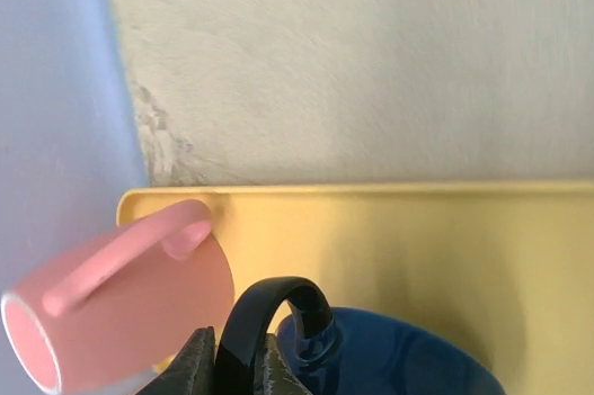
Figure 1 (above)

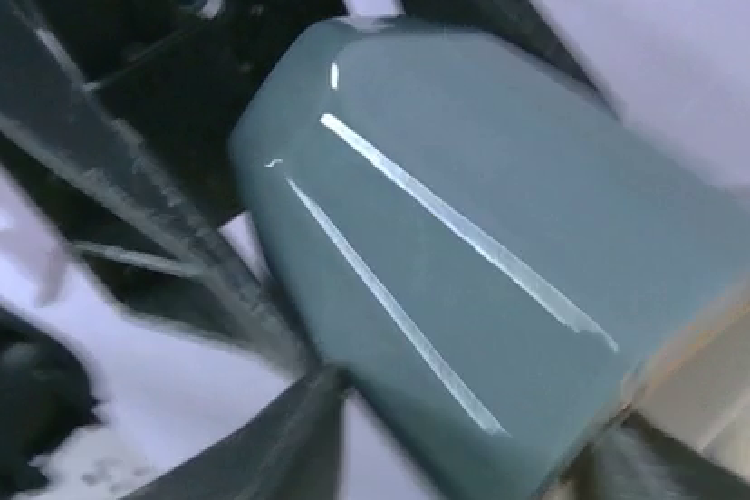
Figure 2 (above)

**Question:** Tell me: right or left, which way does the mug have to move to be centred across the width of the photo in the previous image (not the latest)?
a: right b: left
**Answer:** a

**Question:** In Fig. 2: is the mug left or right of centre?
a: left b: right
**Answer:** b

